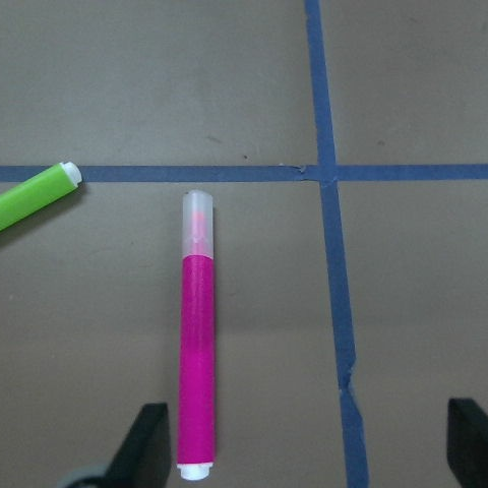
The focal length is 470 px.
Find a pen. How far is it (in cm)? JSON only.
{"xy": [197, 312], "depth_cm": 22.5}
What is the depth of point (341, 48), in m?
0.30
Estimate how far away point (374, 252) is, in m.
0.25
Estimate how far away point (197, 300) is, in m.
0.23
